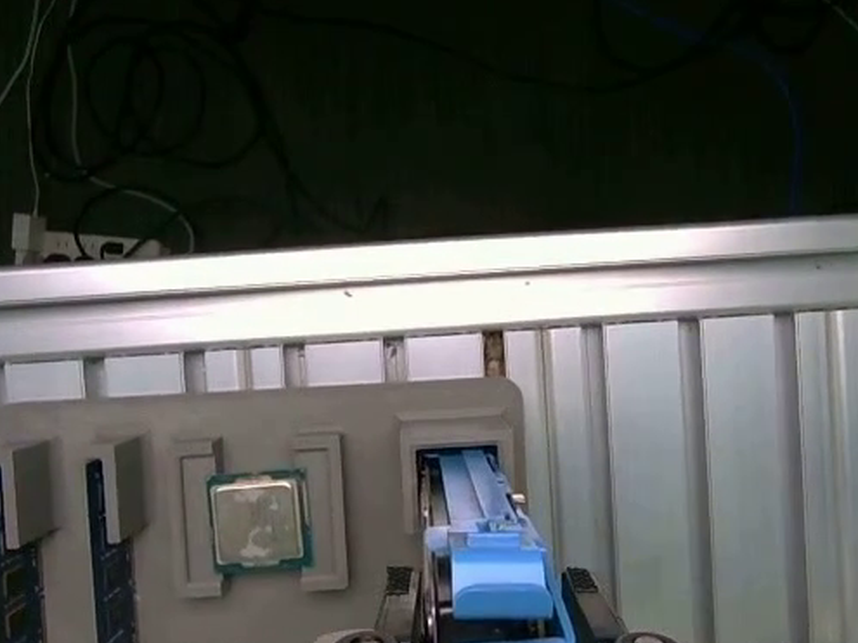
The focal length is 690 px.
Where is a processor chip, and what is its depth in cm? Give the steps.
Location: (257, 508)
Endpoints: (255, 473), (261, 570)
Size in pixels = √((261 − 255)² + (570 − 473)²) = 97 px
Physical size ≈ 3.7 cm
Depth = focal length × physical size / size in pixels = 690 × 3.7 / 97 = 26.3 cm
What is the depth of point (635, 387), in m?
0.278
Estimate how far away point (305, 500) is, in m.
0.257
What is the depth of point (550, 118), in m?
1.099
